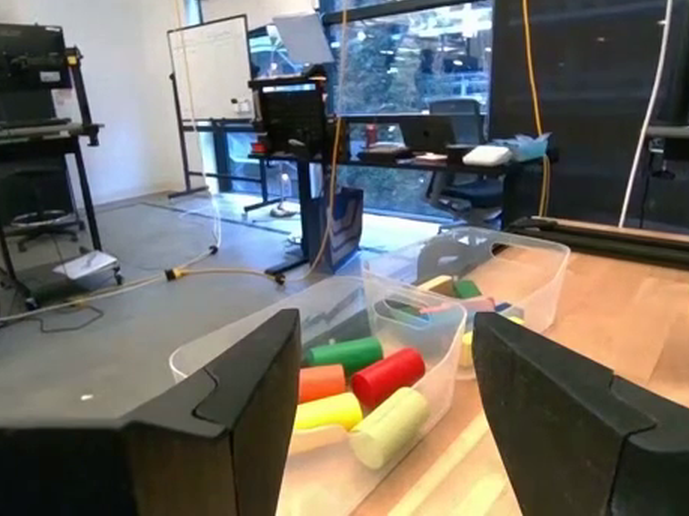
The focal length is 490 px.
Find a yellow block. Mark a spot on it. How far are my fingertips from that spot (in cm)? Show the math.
Where the fingertips would meet: pixel (376, 336), depth ≈ 11.0 cm
Yellow block: pixel (385, 434), depth ≈ 32.1 cm
Forward = object depth - fingertip depth = 32.1 - 11.0 = 21.1 cm
Right of the fingertips ≈ 2.5 cm
Down from the fingertips ≈ 10.2 cm
Total distance = √(forward² + right² + down²) = √(21.1² + 2.5² + 10.2²) = 23.6 cm
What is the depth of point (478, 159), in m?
1.976
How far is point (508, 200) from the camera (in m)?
2.214
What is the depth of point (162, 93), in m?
4.738
